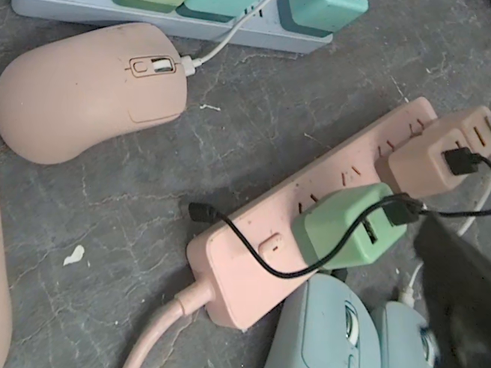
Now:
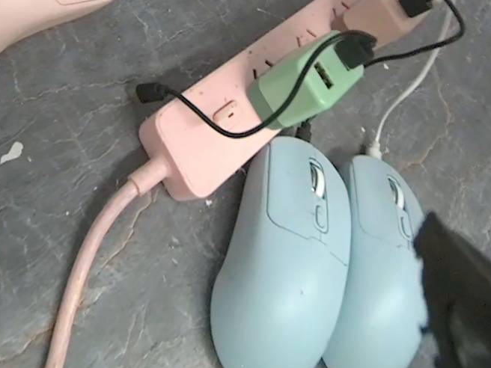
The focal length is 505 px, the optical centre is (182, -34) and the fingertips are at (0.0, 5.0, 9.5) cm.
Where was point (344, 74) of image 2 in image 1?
[389, 230]
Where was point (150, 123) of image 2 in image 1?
[200, 244]
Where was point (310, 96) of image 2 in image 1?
[355, 249]
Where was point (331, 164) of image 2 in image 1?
[365, 309]
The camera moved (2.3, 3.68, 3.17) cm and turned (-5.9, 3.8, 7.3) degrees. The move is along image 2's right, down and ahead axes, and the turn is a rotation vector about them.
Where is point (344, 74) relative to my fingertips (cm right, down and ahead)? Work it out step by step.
In image 1: (389, 230)
Lens distortion: small, but non-square pixels can throw off triangulation
Depth by eye ≈ 24.8 cm
Right of the camera ≈ 8.0 cm
Down from the camera ≈ 5.0 cm
Offset = (right, down, depth) − fingertips = (8.0, 5.0, 24.8) − (0.0, 5.0, 9.5) = (8.0, 0.0, 15.3) cm
Would closing now pinch that exact spot? no
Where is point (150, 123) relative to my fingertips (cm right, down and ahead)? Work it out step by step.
In image 1: (200, 244)
Lens distortion: small, but non-square pixels can throw off triangulation
Depth by eye ≈ 24.6 cm
Right of the camera ≈ -1.5 cm
Down from the camera ≈ 7.2 cm
Offset = (right, down, depth) − fingertips = (-1.5, 7.2, 24.6) − (0.0, 5.0, 9.5) = (-1.5, 2.2, 15.1) cm
Would closing now pinch that exact spot? no
